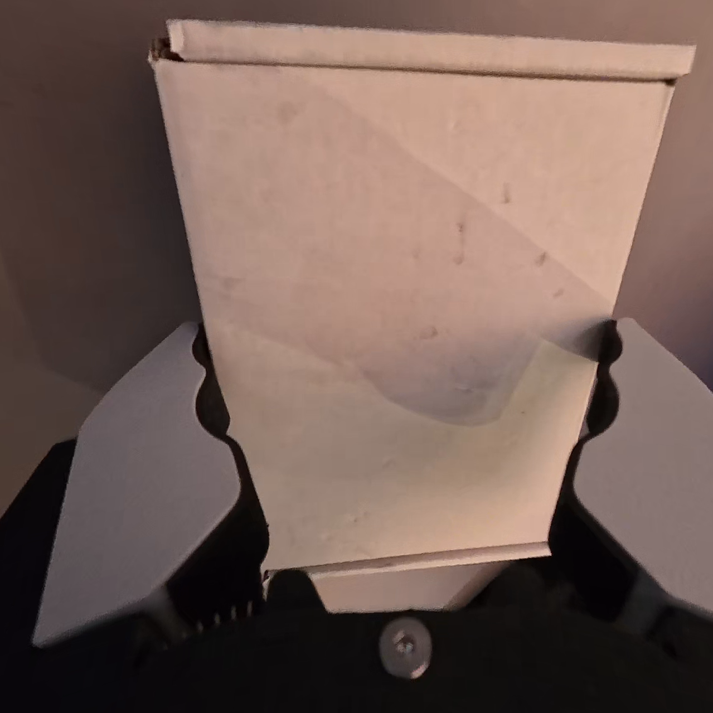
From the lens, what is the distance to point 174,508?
0.248ft

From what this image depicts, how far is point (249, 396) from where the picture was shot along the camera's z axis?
0.12 m

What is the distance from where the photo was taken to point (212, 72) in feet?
0.29

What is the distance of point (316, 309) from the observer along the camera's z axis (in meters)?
0.11

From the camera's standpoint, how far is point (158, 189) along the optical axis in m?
0.15

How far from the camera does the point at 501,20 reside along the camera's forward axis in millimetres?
122

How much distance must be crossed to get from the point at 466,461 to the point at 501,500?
22 millimetres

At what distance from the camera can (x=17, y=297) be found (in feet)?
0.55

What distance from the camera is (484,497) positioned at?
0.14m

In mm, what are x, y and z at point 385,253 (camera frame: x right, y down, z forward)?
(7, -24, 105)

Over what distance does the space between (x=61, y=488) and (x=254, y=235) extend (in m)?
0.06

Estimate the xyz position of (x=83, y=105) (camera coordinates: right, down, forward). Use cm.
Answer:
(-7.7, -7.2, 13.6)

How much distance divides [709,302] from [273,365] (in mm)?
175

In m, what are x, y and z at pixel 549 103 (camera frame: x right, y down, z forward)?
(0.041, -0.053, 0.088)

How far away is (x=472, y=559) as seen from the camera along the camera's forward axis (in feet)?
0.52

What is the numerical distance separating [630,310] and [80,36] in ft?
0.66
